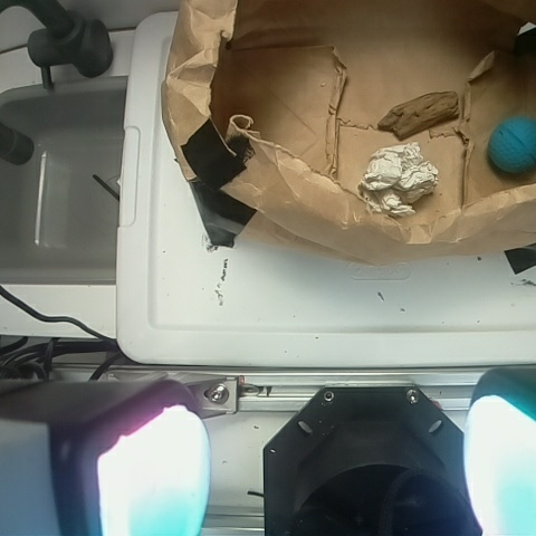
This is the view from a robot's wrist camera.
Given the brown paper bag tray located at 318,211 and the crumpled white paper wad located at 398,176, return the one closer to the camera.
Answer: the brown paper bag tray
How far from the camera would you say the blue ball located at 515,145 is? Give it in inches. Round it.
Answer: 10 in
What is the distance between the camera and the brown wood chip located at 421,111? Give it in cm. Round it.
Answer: 28 cm
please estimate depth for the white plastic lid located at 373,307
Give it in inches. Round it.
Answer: 11 in
